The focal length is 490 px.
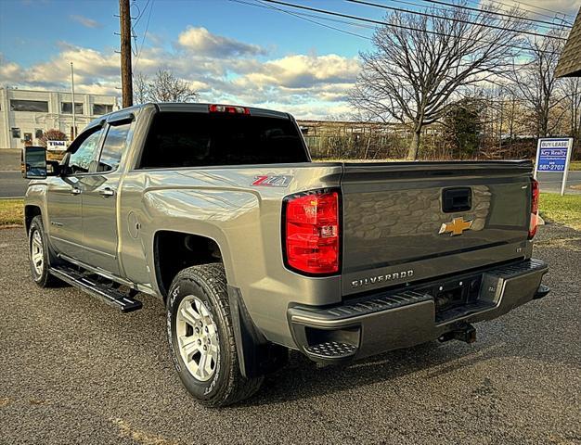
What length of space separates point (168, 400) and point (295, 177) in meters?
1.72

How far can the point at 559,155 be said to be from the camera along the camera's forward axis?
1534 cm

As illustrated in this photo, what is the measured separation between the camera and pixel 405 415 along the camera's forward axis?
2.94 m

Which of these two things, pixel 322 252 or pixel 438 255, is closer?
pixel 322 252

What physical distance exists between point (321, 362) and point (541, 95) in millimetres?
60624

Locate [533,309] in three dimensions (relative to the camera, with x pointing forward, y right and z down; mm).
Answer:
(4969, 2482, 888)

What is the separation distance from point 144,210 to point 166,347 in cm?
120

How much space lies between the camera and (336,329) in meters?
2.38

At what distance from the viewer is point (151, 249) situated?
3.52 m

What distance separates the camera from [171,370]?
3.58 metres

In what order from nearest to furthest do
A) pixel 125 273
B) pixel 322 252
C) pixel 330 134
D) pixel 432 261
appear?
pixel 322 252, pixel 432 261, pixel 125 273, pixel 330 134

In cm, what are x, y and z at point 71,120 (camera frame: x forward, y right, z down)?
(7206, -3242, -1508)

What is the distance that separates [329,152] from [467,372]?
2812 centimetres

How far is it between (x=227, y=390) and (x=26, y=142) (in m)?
71.5

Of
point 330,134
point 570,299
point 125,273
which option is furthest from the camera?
point 330,134

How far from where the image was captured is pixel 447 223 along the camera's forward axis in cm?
290

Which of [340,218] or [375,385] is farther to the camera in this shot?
[375,385]

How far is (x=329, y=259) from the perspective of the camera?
243 centimetres

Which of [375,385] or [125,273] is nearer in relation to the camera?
[375,385]

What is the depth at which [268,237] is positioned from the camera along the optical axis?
254 cm

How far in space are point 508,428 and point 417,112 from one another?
120 ft

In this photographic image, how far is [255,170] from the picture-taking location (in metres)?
2.72

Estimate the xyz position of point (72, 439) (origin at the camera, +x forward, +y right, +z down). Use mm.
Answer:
(2680, -1201, 1201)
